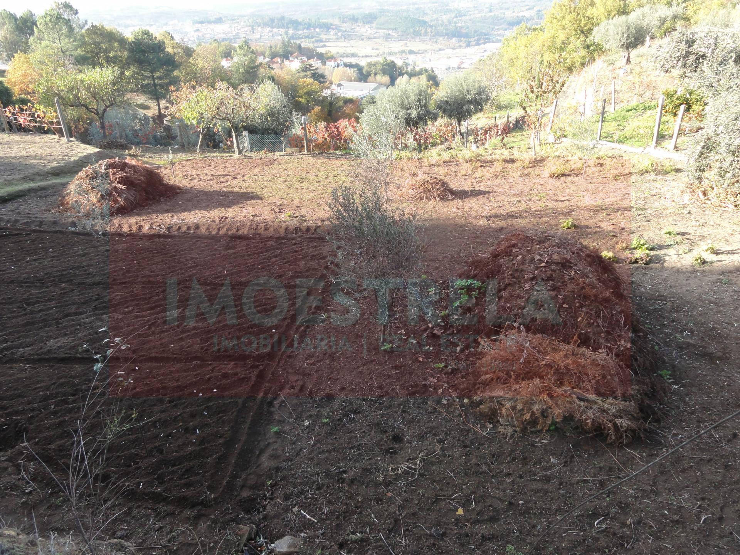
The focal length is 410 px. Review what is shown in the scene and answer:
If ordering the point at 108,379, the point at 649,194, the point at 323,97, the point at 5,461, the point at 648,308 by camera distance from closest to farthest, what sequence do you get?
the point at 5,461
the point at 108,379
the point at 648,308
the point at 649,194
the point at 323,97

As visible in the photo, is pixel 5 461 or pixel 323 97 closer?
pixel 5 461

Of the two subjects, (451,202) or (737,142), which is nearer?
(737,142)

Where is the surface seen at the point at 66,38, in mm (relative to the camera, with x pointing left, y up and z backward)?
(24477, 19255, -33188)

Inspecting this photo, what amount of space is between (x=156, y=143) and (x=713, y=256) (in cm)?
2274

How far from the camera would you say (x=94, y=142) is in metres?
17.5

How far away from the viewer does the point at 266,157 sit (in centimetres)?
1625

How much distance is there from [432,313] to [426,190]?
540 cm

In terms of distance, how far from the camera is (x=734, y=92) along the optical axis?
7086 mm

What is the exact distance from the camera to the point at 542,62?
19797 millimetres

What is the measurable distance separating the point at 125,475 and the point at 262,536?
121 centimetres

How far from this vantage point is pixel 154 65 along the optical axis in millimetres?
30375

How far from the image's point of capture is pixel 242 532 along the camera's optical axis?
2689 mm

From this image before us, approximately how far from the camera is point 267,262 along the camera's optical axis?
6.59 meters

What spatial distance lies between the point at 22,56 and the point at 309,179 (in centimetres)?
2561

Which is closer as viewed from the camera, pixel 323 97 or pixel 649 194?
pixel 649 194

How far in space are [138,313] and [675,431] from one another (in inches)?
223

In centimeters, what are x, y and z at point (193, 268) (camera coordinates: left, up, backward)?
(273, 13, -635)

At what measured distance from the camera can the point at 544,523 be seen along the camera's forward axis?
2.64 m

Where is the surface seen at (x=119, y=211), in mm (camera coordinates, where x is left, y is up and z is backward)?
(5464, 1449, -8969)

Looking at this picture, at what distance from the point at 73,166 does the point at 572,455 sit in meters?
14.6

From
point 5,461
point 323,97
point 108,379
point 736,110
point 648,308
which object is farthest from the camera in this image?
point 323,97

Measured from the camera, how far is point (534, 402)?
3.40 m
